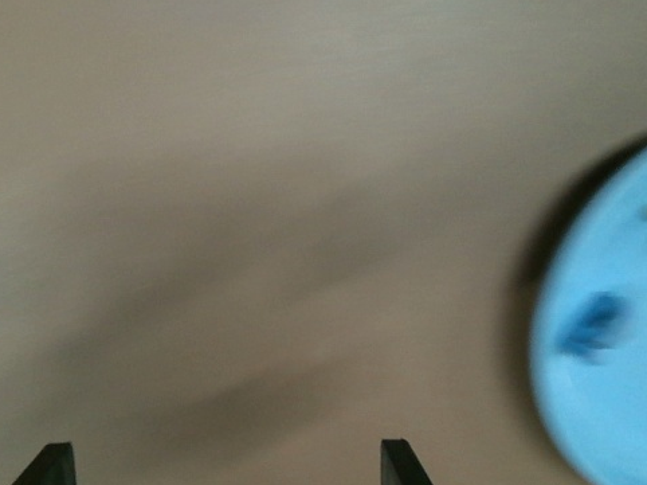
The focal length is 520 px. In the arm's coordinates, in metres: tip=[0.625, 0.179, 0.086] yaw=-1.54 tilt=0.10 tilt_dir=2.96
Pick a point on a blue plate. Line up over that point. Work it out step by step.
Blue plate: pixel (636, 418)
Where the gripper would land: (243, 342)
Error right in the picture ≈ 0.195 m
Error up in the picture ≈ -0.040 m
Picture right, in the arm's axes = (cos(yaw), sin(yaw)) = (cos(-1.54), sin(-1.54)) = (0.031, -1.000)
Picture up, in the arm's axes = (-sin(yaw), cos(yaw)) = (1.000, 0.031)
Move = error right * picture right + error up * picture up = 0.195 * (0.031, -1.000) + (-0.040) * (1.000, 0.031) = (-0.034, -0.196) m
Target = tip + move = (0.625, 0.179) + (-0.034, -0.196) = (0.591, -0.017) m
Length of the move = sqrt((-0.034)^2 + (-0.196)^2) = 0.199 m
Already lined up (within 0.02 m)? 0.199 >= 0.02, so no
